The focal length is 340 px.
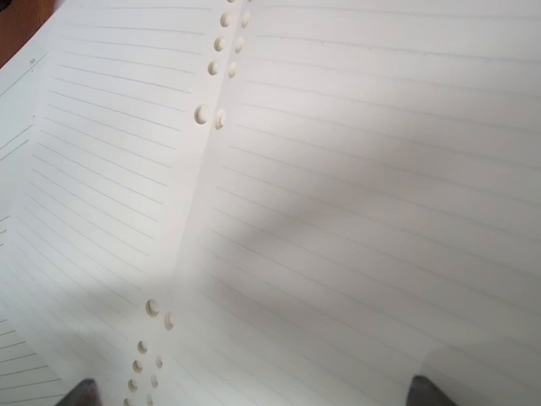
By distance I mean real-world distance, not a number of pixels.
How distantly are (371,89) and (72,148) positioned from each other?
6.53 inches

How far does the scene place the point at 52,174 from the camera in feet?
0.642

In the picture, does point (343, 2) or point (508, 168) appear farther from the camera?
point (343, 2)

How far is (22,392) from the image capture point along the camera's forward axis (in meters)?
0.197

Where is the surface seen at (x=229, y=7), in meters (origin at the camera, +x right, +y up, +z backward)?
(-0.018, 0.076, -0.142)

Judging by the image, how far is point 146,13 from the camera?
16.9 centimetres

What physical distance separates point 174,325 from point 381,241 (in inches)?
3.67

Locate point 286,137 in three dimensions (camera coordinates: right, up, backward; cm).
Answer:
(0.5, 2.2, -12.1)

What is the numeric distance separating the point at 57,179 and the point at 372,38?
0.182 m

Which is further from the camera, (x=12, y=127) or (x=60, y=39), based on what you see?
(x=12, y=127)

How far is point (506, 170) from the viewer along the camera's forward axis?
0.091 meters

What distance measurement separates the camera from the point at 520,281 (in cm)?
8.9

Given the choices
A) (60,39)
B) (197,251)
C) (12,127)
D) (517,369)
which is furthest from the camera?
(12,127)

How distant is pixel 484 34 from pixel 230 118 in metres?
0.085

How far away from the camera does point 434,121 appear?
0.099m

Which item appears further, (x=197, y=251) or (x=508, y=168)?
(x=197, y=251)

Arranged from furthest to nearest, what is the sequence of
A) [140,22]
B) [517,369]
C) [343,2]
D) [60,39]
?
[60,39], [140,22], [343,2], [517,369]

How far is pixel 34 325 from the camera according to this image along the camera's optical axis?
19.2cm

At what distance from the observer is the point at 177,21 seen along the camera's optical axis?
157mm

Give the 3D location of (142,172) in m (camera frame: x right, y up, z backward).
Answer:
(-0.061, 0.013, -0.156)

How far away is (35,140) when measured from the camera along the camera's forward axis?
0.212m

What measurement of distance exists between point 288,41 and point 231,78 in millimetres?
27
